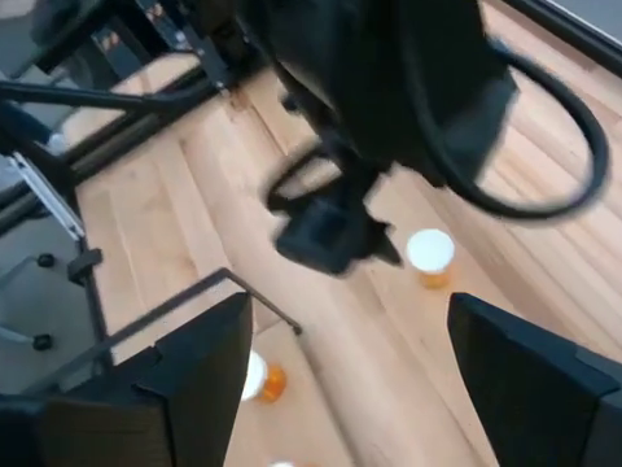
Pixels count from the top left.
Question: If the small orange white-capped medicine bottle near x=264, y=383 were nudged slightly to the left in the image, would the gap between it and the white cap near x=429, y=251 in the photo shrink?
[A] no
[B] yes
Answer: A

Question: If one person said the white cap near x=429, y=251 is left of the small orange white-capped medicine bottle near x=264, y=383 and another said the small orange white-capped medicine bottle near x=264, y=383 is left of the white cap near x=429, y=251, which claim would be right, the second claim or the first claim?
[A] the second claim
[B] the first claim
Answer: A

